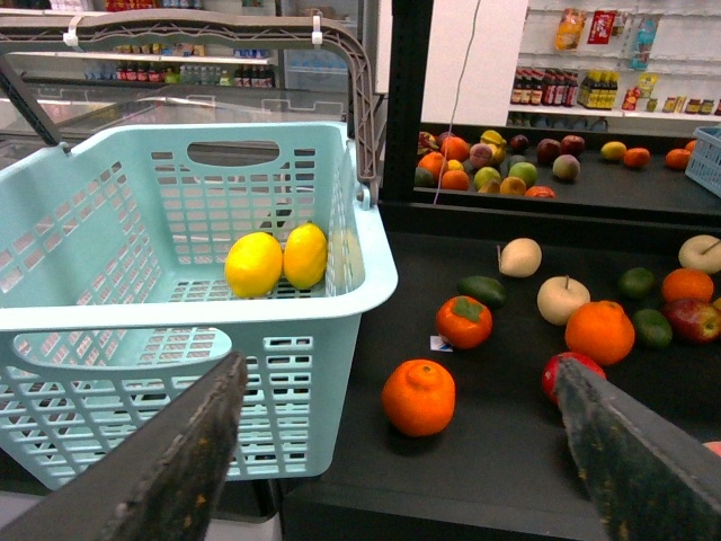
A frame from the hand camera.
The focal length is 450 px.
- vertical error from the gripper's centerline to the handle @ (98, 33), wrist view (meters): up by 0.060
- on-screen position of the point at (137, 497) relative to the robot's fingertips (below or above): below
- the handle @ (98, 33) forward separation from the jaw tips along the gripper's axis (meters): 0.259
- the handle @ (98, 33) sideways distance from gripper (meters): left by 0.182
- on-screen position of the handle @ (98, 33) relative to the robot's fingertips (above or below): above
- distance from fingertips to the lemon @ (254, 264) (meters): 0.427
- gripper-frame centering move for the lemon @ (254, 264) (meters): left by 0.127; down by 0.174
